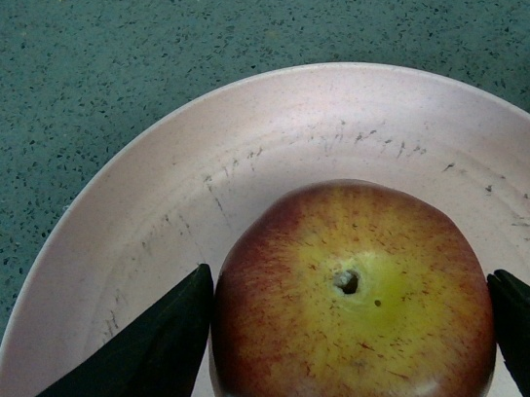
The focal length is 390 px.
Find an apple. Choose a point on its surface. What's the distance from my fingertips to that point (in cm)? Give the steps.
Where the fingertips would meet: pixel (345, 282), depth: about 10.2 cm
Apple: pixel (354, 320), depth: about 7.8 cm
Ahead = object depth - fingertip depth = 7.8 - 10.2 = -2.4 cm
Right of the fingertips: about 0.0 cm
Down from the fingertips: about 0.3 cm
Straight-line distance = sqrt(ahead^2 + right^2 + down^2) = sqrt((-2.4)^2 + 0.0^2 + 0.3^2) = 2.4 cm
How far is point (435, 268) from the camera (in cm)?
8.5
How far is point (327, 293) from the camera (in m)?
0.081
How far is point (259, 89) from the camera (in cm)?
16.0
